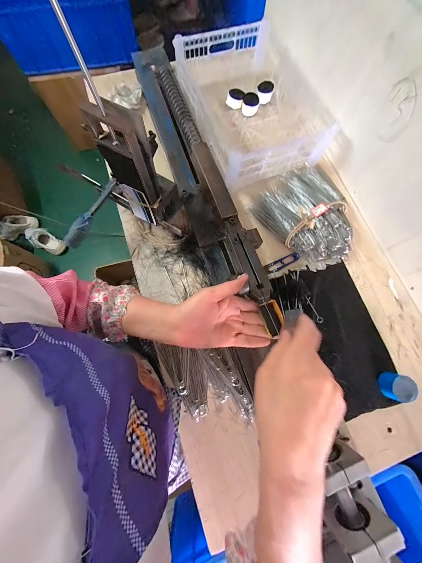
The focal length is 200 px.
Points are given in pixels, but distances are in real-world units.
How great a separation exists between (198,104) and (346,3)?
340 millimetres

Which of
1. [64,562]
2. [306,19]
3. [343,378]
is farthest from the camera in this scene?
[306,19]

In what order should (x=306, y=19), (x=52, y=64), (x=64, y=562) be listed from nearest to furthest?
1. (x=64, y=562)
2. (x=306, y=19)
3. (x=52, y=64)

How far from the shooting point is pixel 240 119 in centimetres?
58.0

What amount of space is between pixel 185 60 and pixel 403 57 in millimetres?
496

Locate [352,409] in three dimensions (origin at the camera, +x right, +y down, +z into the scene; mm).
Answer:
(283, 256, 399)

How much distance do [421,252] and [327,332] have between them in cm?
25.2

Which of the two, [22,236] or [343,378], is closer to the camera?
[343,378]

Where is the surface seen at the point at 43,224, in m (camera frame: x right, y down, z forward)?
(-1.008, -0.343, 1.197)

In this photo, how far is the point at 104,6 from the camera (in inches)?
35.28

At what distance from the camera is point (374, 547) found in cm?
21.0

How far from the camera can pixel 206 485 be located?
36.8 centimetres

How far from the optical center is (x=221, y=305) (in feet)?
0.921

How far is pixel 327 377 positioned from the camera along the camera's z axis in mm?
176

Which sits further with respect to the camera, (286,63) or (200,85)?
(200,85)

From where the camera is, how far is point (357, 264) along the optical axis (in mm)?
491

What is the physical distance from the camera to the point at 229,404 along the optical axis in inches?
15.88

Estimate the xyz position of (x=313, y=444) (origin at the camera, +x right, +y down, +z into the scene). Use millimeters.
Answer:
(82, 131, 160)

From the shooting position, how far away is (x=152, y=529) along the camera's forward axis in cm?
18.0

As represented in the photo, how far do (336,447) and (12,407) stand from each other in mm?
354

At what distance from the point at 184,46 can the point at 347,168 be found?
0.520 metres

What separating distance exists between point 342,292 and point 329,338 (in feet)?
0.374

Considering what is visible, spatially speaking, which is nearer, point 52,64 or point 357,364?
point 357,364
